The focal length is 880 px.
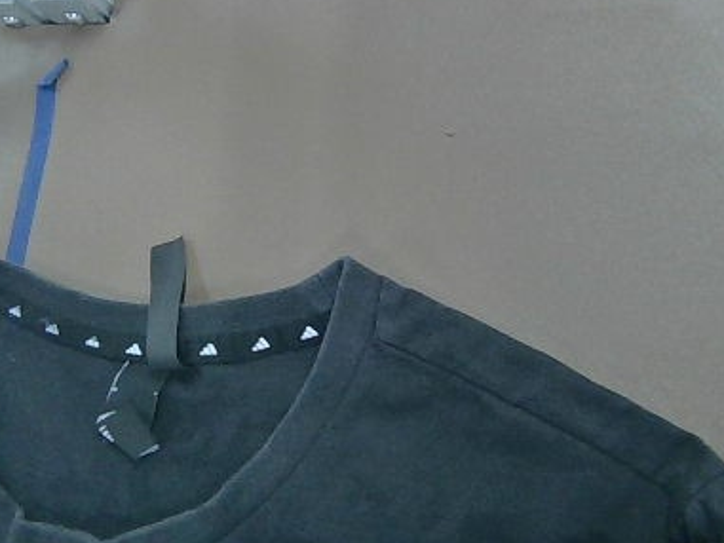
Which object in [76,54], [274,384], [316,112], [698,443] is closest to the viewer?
[698,443]

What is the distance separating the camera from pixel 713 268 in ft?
0.978

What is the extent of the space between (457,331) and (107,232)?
0.517 ft

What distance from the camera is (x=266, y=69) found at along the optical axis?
365mm

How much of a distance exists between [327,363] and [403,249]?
0.172 ft

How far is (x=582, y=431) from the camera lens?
0.291 meters

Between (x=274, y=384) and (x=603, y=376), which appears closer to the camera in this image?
(x=603, y=376)

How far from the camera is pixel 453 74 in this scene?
34.0 centimetres

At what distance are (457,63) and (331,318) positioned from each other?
11.1 centimetres

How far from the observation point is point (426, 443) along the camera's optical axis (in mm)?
305

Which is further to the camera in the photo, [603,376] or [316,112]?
[316,112]

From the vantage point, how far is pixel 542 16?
0.336 metres

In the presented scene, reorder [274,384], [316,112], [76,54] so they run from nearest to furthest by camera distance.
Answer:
1. [274,384]
2. [316,112]
3. [76,54]

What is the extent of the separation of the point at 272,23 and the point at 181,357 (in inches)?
5.72

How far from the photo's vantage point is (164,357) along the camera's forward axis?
0.332 meters

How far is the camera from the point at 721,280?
0.297m

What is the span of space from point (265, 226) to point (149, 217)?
0.053m

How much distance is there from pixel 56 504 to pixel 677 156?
0.267m

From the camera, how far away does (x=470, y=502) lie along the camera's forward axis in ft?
0.969

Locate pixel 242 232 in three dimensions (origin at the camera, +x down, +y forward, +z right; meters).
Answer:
(-0.016, 0.351, -0.048)

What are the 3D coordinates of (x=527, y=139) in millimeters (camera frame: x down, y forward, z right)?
(-49, 326, 61)

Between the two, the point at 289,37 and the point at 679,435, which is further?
the point at 289,37

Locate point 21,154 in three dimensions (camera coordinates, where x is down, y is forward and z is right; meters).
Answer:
(-0.052, 0.390, -0.153)
